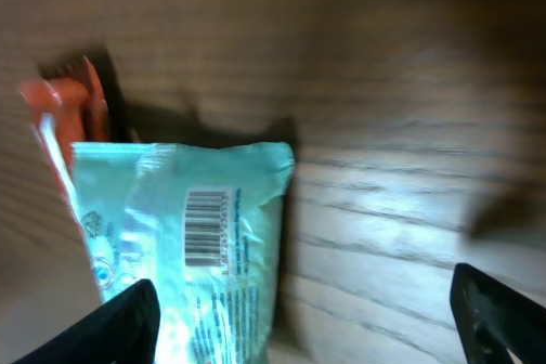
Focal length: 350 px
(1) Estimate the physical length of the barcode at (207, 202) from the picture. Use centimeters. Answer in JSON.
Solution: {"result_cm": 2.4}
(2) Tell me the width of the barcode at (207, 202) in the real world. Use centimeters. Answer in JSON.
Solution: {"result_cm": 1.4}
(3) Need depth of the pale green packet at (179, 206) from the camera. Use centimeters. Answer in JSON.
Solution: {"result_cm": 11.4}
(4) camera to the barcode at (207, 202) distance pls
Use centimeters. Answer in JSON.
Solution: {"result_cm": 11.3}
